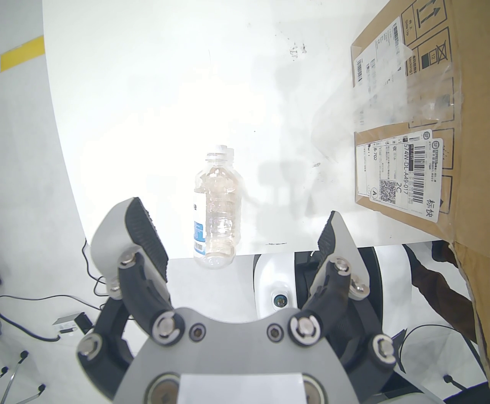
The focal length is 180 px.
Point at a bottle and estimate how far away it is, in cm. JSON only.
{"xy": [216, 194], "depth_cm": 26.7}
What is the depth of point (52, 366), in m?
1.273
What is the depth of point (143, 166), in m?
0.307
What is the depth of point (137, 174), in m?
0.311
